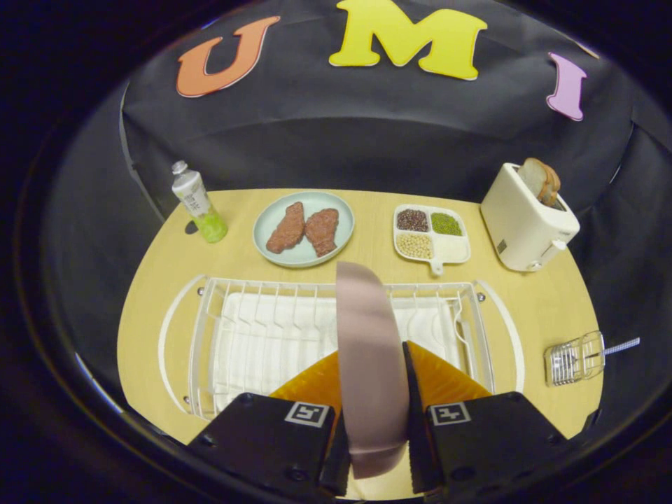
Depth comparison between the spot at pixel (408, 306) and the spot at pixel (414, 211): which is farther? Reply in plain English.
Between the spot at pixel (408, 306) and the spot at pixel (414, 211), the one lying at greater depth is the spot at pixel (414, 211).
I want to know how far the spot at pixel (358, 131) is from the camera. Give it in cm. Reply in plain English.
The camera sees the spot at pixel (358, 131) at a depth of 47.5 cm.
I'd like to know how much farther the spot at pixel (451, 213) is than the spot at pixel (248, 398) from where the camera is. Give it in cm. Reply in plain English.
The depth offset of the spot at pixel (451, 213) relative to the spot at pixel (248, 398) is 41.2 cm.
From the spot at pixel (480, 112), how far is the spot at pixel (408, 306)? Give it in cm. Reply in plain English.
The 3D distance between the spot at pixel (480, 112) and the spot at pixel (408, 306) comes to 55.3 cm.
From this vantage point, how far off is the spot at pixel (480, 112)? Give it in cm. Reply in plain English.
The picture puts the spot at pixel (480, 112) at a depth of 36.2 cm.
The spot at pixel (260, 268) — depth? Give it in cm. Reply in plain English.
In this image, the depth of the spot at pixel (260, 268) is roughly 42.2 cm.
